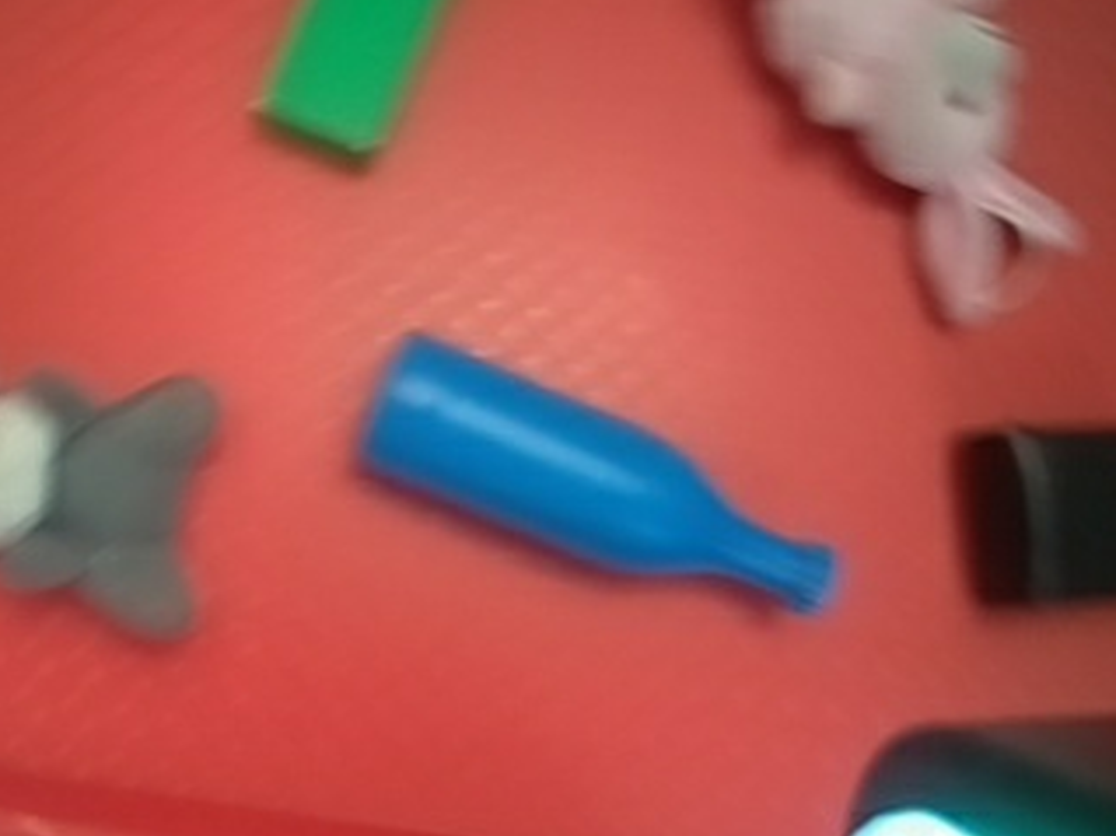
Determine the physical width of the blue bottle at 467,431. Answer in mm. Looks like 30 mm.
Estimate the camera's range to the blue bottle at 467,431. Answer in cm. About 24.0 cm.
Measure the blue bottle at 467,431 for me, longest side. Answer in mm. About 106 mm, I think.
